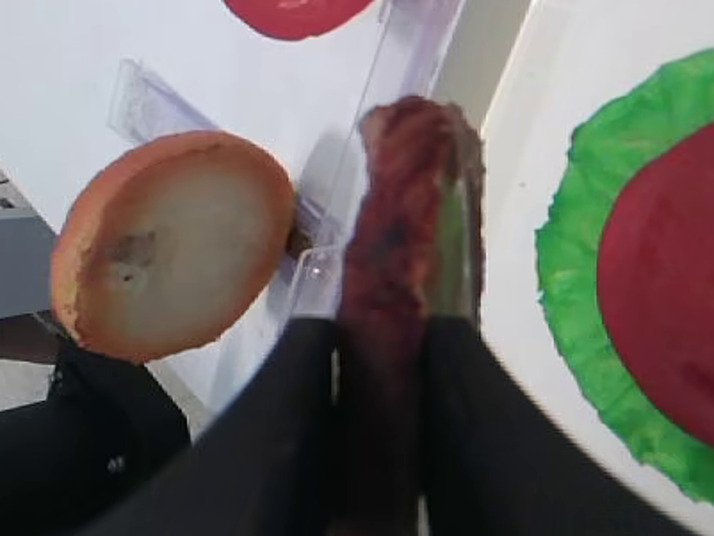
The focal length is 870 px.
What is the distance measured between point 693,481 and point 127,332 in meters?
0.20

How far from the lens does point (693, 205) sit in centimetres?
21.0

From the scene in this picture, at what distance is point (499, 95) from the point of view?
0.944ft

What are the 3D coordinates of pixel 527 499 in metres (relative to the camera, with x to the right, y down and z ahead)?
(0.015, 0.020, 0.075)

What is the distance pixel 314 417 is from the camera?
9.6 cm

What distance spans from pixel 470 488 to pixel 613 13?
8.24 inches

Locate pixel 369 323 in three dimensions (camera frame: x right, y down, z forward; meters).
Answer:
(0.002, 0.007, 0.113)

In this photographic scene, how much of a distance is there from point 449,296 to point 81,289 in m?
0.21

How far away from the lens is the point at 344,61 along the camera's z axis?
0.34 metres

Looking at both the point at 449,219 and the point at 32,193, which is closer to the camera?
the point at 449,219

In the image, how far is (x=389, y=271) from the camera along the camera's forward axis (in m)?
0.11

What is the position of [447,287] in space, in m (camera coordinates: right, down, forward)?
(0.013, 0.003, 0.122)

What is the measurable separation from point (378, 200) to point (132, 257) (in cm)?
21.0

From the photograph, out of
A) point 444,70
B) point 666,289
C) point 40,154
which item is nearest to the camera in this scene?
point 666,289

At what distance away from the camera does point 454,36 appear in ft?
0.89

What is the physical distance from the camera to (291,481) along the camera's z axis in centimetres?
8.0

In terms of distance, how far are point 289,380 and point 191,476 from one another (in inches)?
0.81

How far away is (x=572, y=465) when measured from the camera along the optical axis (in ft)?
0.27

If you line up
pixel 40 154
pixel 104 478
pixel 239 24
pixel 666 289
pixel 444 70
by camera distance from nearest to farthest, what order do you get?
pixel 666 289 < pixel 444 70 < pixel 239 24 < pixel 104 478 < pixel 40 154

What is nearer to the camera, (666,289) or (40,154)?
(666,289)

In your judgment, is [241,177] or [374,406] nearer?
[374,406]

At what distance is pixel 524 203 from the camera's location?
0.29 m

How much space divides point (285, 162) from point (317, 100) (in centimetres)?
3.3
